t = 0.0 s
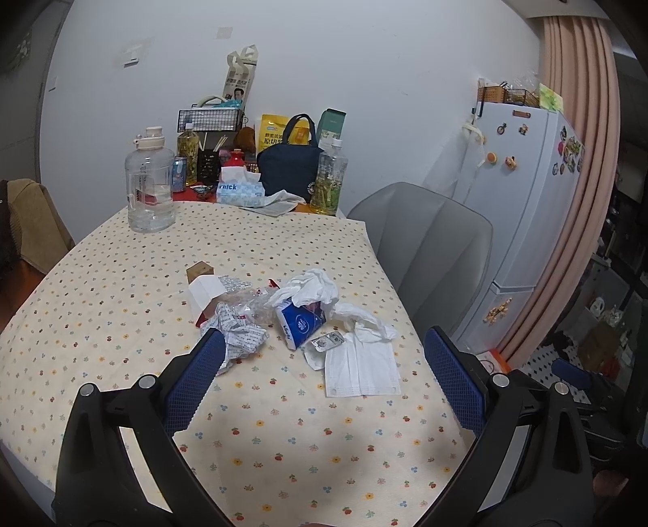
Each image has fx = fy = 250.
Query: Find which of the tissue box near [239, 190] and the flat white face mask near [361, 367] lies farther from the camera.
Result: For the tissue box near [239, 190] versus the flat white face mask near [361, 367], the deeper object is the tissue box.
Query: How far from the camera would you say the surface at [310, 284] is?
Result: As far as I can tell, the surface at [310, 284] is 298 mm from the camera.
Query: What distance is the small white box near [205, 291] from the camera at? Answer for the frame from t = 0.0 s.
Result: As far as I can tell, the small white box near [205, 291] is 283 mm from the camera.
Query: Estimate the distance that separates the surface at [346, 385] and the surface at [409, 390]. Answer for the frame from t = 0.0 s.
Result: Going straight from the surface at [346, 385] to the surface at [409, 390] covers 81 mm.
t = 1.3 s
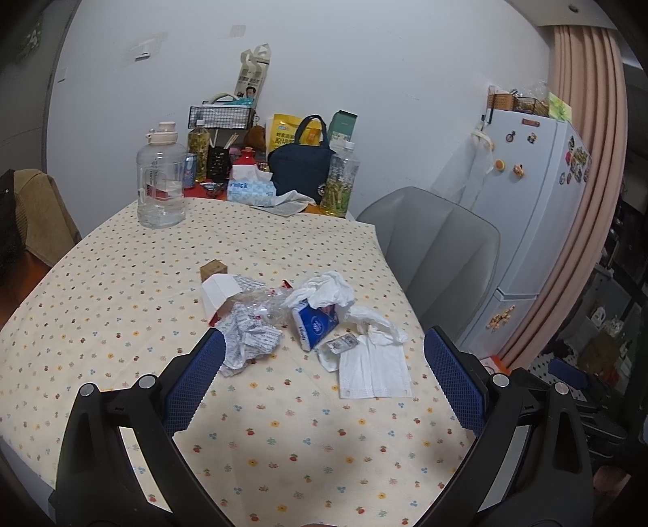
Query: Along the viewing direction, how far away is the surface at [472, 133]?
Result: The surface at [472, 133] lies at roughly 1035 mm from the camera.
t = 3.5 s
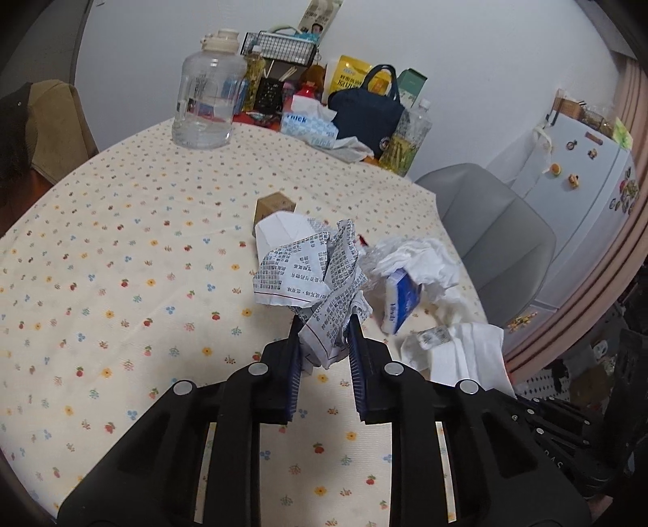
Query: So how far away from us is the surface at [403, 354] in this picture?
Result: From the viewpoint of this photo, the surface at [403, 354] is 214 mm away.
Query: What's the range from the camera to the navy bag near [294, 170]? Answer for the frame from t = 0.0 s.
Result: The navy bag near [294, 170] lies at roughly 749 mm from the camera.
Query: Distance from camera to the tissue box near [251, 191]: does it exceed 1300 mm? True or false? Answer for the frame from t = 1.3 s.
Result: False
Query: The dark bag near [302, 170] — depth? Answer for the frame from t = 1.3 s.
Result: The dark bag near [302, 170] is at a depth of 752 mm.
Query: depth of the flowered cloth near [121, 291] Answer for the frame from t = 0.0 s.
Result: The image puts the flowered cloth near [121, 291] at a depth of 286 mm.
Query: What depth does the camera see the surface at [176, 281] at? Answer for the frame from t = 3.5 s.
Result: The distance between the camera and the surface at [176, 281] comes out to 185 mm.
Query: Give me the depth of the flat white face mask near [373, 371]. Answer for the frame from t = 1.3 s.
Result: The distance between the camera and the flat white face mask near [373, 371] comes out to 281 mm.
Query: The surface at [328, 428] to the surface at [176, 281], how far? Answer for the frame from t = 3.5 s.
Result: distance from the surface at [328, 428] to the surface at [176, 281] is roughly 167 mm
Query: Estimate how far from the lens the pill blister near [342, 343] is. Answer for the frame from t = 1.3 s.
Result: The pill blister near [342, 343] is at a depth of 274 mm.
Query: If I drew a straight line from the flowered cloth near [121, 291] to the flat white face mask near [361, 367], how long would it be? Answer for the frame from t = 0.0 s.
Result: A string stretched from the flowered cloth near [121, 291] to the flat white face mask near [361, 367] would measure 365 mm.
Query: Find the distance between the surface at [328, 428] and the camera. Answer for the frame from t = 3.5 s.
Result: The surface at [328, 428] sits 144 mm from the camera.
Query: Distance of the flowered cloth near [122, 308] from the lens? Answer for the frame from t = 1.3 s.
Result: Seen from the camera, the flowered cloth near [122, 308] lies at a depth of 253 mm.
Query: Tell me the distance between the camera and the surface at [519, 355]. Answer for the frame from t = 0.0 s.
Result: The estimated depth of the surface at [519, 355] from the camera is 1082 mm.
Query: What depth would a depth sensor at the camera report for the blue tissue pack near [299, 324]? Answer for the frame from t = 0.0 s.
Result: The distance between the lens and the blue tissue pack near [299, 324] is 285 mm.
